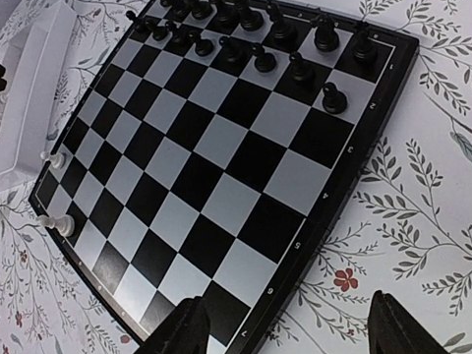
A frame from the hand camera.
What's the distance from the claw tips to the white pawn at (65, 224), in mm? 236 millimeters.
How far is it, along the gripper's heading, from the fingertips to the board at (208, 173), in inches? Estimated 5.1 inches.
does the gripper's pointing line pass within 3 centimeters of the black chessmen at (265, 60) no
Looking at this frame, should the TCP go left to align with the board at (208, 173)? yes
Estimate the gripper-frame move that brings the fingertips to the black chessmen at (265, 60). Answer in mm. Go 12 millimeters left, 40 millimeters up and 173 millimeters forward.
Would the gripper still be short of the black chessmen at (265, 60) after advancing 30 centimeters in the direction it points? no
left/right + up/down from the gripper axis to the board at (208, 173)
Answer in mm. To center the board at (208, 173) on the tool axis, the gripper moves 50 millimeters left and 27 millimeters down.
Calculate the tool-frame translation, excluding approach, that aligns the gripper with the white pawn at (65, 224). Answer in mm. To line the gripper up with the white pawn at (65, 224) in its own frame, it should move 185 millimeters left and 79 millimeters down.
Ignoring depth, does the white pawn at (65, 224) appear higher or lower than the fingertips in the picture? In the picture, the white pawn at (65, 224) appears higher than the fingertips.
